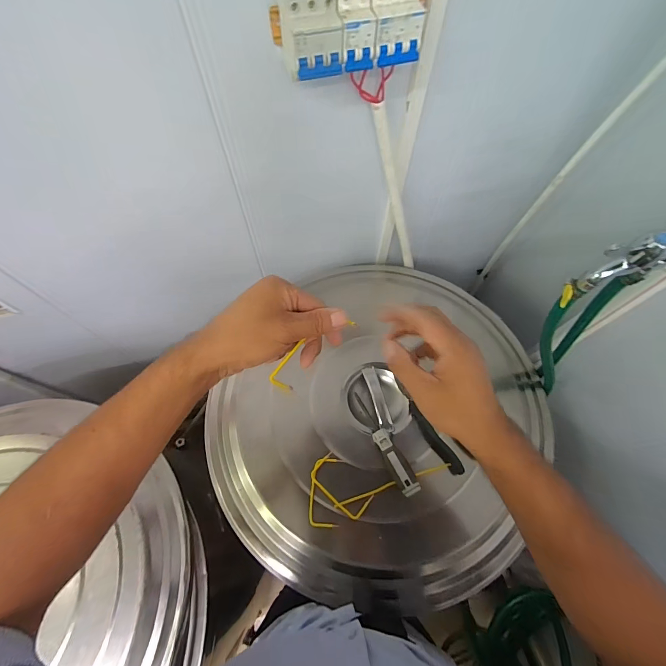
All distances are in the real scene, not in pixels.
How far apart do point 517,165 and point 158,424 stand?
772 millimetres

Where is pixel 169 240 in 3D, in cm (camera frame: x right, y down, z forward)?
(-40.1, -22.9, 82.9)

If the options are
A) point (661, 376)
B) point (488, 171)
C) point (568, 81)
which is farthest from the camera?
point (488, 171)

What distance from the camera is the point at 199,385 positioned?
27.1cm

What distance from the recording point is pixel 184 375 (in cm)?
25.6

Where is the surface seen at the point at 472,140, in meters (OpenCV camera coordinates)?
(0.270, -0.372, 0.651)

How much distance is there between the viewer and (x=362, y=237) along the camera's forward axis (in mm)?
735

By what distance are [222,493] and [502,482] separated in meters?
0.461

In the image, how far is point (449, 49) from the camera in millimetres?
559

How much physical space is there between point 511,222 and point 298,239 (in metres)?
0.514

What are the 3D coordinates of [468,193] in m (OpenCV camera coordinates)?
(0.294, -0.303, 0.731)

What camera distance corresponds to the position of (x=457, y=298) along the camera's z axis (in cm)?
73.4

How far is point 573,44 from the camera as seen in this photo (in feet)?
1.779

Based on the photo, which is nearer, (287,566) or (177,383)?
(177,383)

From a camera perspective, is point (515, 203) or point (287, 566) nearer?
point (287, 566)

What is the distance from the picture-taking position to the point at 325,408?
61.2 cm

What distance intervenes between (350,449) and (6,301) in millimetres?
672

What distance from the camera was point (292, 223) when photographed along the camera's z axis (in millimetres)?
643

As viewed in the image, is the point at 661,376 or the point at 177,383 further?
the point at 661,376

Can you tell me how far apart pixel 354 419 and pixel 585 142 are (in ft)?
2.150

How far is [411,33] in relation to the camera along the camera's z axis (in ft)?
1.207

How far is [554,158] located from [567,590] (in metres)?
0.711

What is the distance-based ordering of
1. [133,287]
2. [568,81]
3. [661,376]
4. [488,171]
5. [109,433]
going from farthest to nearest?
[133,287], [488,171], [568,81], [661,376], [109,433]
